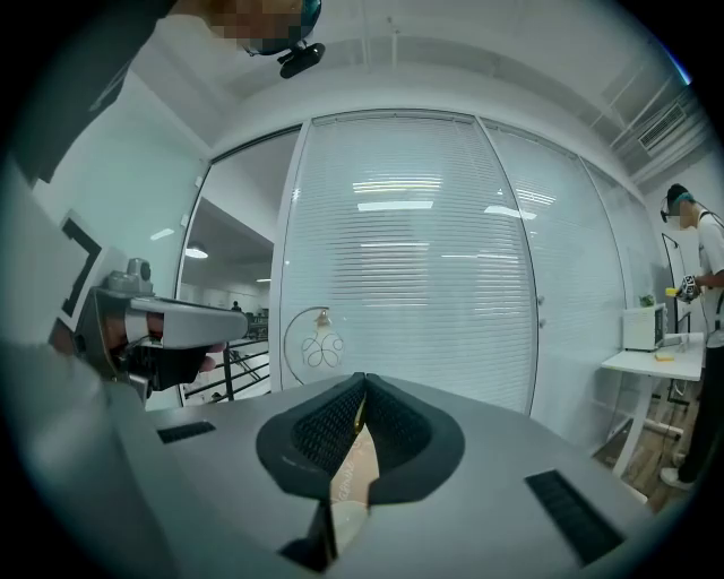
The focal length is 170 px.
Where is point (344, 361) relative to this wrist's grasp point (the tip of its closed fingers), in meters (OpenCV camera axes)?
(-0.065, 0.209, 0.481)

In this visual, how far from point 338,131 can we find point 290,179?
0.434 m

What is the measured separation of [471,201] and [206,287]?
13.661 ft

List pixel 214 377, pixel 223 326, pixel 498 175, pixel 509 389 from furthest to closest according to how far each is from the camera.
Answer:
pixel 214 377 > pixel 498 175 > pixel 509 389 > pixel 223 326

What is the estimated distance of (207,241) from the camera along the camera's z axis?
243.1cm

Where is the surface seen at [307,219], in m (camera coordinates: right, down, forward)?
(-0.250, -0.302, 0.697)

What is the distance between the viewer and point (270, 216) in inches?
77.42

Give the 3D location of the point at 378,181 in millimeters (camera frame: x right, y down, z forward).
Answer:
(62, -483, 693)

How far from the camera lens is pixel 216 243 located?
257.6 cm

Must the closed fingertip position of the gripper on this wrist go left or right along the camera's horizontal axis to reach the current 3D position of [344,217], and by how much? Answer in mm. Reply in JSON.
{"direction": "left", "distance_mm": 76}

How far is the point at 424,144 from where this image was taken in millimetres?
708

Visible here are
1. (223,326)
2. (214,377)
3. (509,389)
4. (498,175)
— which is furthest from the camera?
(214,377)

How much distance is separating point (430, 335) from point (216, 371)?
1.981m

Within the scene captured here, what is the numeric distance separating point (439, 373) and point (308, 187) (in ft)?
3.203

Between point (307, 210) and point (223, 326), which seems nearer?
point (223, 326)

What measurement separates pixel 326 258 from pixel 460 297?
1.755 feet

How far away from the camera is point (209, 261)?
2765mm

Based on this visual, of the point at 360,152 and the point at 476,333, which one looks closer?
the point at 476,333

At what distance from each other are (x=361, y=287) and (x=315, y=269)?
19.9cm

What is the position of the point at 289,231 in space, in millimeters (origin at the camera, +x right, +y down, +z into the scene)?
(-331, -254, 694)

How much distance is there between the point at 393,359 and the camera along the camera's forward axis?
0.576 m

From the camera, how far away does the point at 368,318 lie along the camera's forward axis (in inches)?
23.94

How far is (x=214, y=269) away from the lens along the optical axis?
9.370 ft

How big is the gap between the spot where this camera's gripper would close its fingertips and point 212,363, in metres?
0.159

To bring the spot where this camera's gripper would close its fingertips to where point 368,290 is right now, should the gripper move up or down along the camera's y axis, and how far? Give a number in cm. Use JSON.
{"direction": "up", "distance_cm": 4.9}

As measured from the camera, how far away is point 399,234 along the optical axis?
64.3 centimetres

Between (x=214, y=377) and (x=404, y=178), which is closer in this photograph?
(x=404, y=178)
